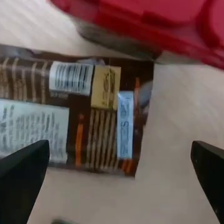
end effector to the brown packet seen at [41, 102] axial	0.024 m
pre-approach fingertip alignment for the brown packet seen at [41, 102]	left: 0.048 m and up: 0.017 m
